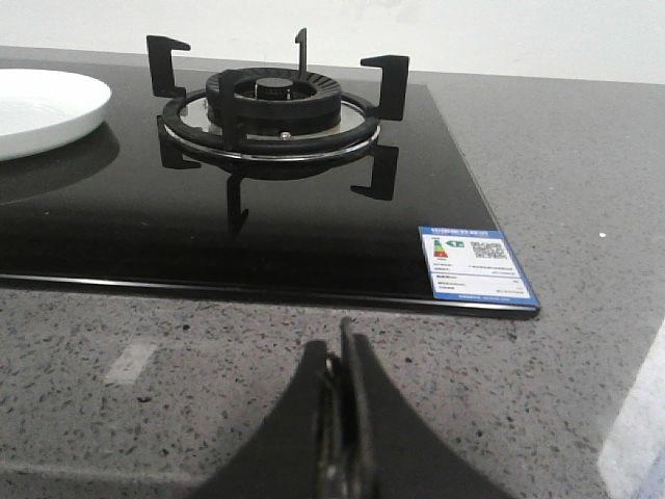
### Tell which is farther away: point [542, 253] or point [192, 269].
Point [542, 253].

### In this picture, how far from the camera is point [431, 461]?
Roughly 68 mm.

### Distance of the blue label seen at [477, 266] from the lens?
Roughly 254 mm.

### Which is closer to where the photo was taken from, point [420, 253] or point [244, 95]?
Point [420, 253].

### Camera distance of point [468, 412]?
Roughly 184 mm.

